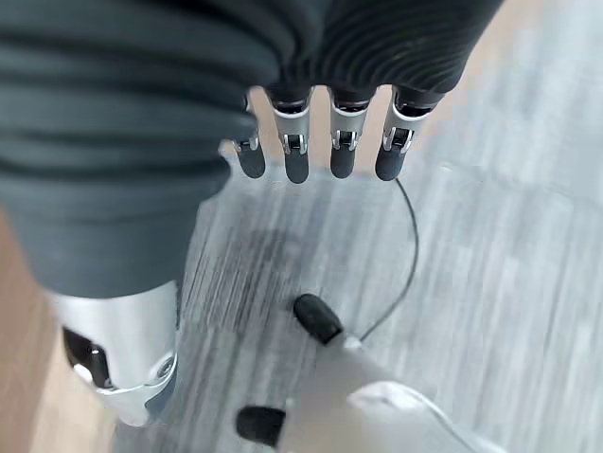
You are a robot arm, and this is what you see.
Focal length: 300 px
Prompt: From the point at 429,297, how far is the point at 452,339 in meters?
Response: 0.099

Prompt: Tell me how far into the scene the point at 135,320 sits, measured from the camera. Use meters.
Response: 0.060

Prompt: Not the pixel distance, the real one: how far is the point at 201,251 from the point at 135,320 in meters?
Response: 0.586

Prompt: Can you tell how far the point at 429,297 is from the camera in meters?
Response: 0.630

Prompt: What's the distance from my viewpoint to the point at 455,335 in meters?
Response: 0.623

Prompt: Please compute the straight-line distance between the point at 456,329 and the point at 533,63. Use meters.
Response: 0.621

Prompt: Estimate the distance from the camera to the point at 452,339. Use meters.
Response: 0.621

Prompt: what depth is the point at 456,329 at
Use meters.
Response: 0.625

